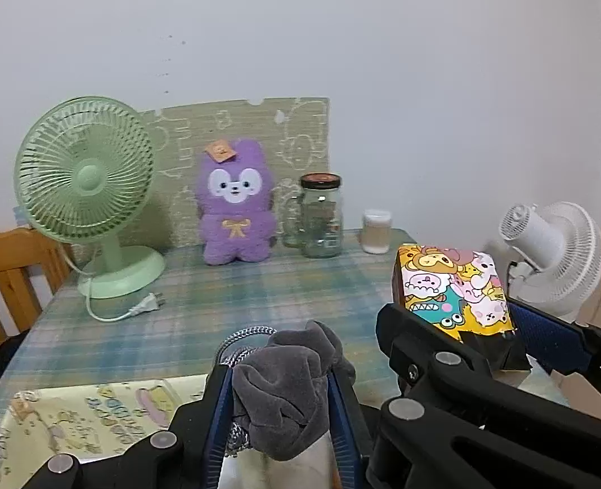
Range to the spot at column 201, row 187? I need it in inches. About 23.2 in.
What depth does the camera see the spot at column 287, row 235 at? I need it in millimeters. About 707 mm.
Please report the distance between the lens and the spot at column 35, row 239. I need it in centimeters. About 56.5 cm.
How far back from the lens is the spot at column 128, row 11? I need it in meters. About 0.479 m.
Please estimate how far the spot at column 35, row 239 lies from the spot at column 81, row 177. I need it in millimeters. About 324 mm.
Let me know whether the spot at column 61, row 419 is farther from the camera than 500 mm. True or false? False.
